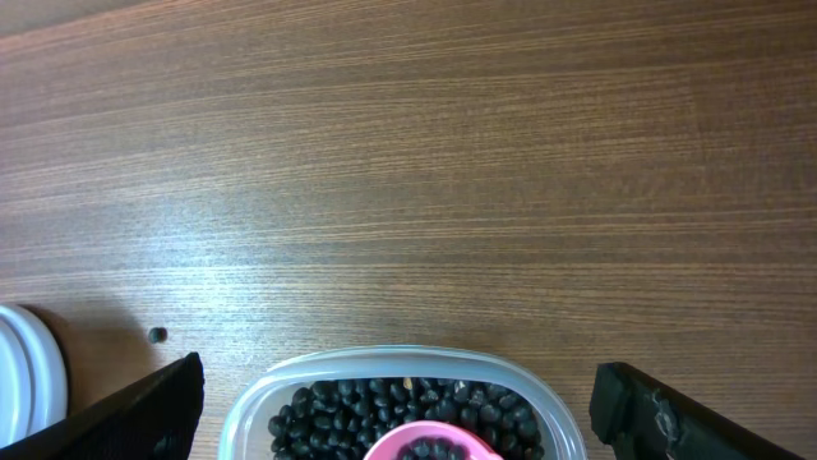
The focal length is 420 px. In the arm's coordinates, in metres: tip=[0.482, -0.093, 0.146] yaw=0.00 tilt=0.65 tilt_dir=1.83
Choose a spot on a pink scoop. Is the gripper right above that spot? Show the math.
Pink scoop: pixel (432, 429)
Going straight down, the gripper lands at: (443, 348)
Gap right in the image ≈ -0.008 m
Gap up in the image ≈ -0.040 m
Image right, in the arm's axes = (cos(yaw), sin(yaw)) = (cos(0.00), sin(0.00)) = (1.000, 0.000)
Image up, in the arm's axes = (-sin(yaw), cos(yaw)) = (0.000, 1.000)
Move = gap right × image right + gap up × image up = -0.008 × (1.000, 0.000) + (-0.040) × (0.000, 1.000) = (-0.008, -0.040) m
New position = tip + move = (0.482, -0.093) + (-0.008, -0.040) = (0.474, -0.133) m
Length of the move = √((-0.008)² + (-0.040)²) = 0.041 m
Lined up (within 0.02 m)? 0.041 ≥ 0.02, so no
